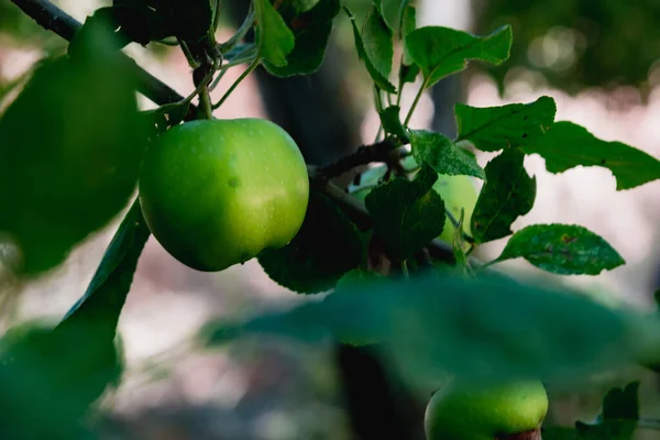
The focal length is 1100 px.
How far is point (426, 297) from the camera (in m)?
0.249
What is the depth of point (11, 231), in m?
0.258
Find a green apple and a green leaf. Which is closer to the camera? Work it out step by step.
Green apple: pixel (224, 190), depth ≈ 44.6 cm
Green leaf: pixel (562, 250), depth ≈ 50.5 cm
Comparison: 44.6 < 50.5
Answer: green apple
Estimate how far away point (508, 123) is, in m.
0.469
